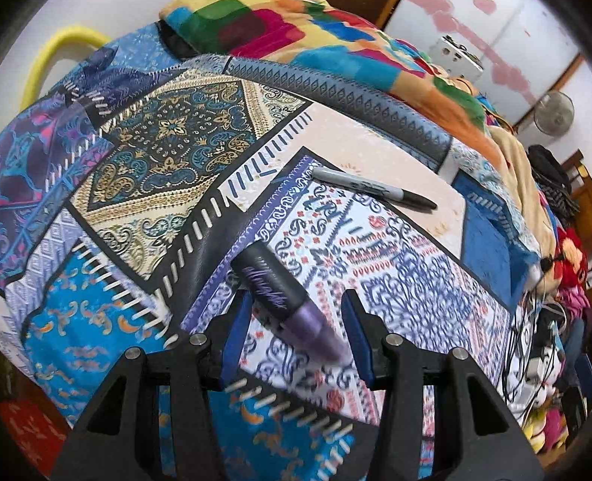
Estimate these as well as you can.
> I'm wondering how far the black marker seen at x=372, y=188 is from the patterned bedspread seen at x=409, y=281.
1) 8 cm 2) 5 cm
1
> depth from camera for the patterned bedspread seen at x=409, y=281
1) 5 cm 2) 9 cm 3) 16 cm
3
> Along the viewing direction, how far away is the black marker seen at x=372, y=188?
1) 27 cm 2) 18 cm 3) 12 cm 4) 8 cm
2
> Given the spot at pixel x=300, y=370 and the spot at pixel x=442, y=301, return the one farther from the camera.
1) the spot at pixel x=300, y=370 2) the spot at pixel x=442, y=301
2
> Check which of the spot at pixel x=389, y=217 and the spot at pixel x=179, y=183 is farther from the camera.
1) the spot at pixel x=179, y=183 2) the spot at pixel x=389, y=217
2
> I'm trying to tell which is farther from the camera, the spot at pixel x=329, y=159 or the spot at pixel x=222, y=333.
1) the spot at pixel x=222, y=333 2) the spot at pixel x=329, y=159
2
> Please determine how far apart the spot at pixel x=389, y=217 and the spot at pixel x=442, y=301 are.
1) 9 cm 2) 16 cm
1
